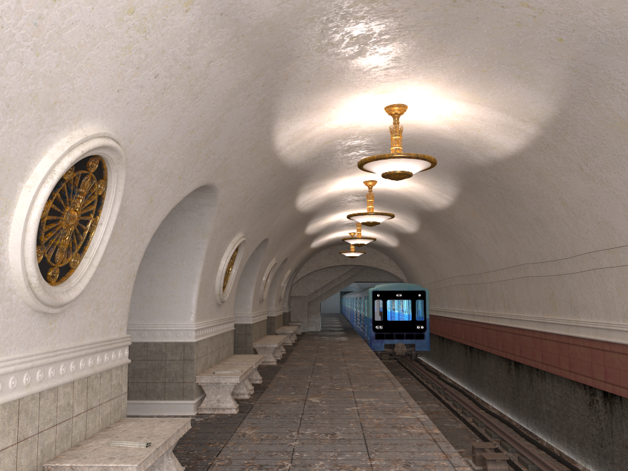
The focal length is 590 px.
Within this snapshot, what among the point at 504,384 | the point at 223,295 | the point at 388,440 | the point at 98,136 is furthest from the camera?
the point at 504,384

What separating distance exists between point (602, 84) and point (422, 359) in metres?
20.1

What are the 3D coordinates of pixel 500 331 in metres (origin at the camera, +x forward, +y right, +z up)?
(12.91, 4.08, -2.09)

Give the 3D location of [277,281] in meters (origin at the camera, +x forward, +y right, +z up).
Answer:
(19.93, -1.24, -1.54)

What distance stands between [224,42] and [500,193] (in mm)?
6594

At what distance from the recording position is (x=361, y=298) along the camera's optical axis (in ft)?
85.5

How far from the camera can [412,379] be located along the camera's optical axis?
1968cm

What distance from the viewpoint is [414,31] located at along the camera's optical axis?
5.47 m

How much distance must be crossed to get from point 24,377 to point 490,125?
242 inches

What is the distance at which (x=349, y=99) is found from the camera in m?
7.07

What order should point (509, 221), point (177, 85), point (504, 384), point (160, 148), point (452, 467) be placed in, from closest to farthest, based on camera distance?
point (177, 85) < point (160, 148) < point (452, 467) < point (509, 221) < point (504, 384)

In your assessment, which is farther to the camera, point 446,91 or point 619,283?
point 619,283

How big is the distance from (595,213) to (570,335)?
246 centimetres

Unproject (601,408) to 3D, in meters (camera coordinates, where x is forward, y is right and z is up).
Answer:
(8.35, 4.07, -2.45)

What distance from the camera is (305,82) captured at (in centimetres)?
606

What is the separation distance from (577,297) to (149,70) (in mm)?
7329

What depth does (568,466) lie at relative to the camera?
29.2ft

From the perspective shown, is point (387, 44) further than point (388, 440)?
No

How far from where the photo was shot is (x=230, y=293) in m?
10.8

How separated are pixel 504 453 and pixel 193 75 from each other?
27.6 ft

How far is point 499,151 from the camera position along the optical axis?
27.2 ft

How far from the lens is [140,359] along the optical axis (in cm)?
805
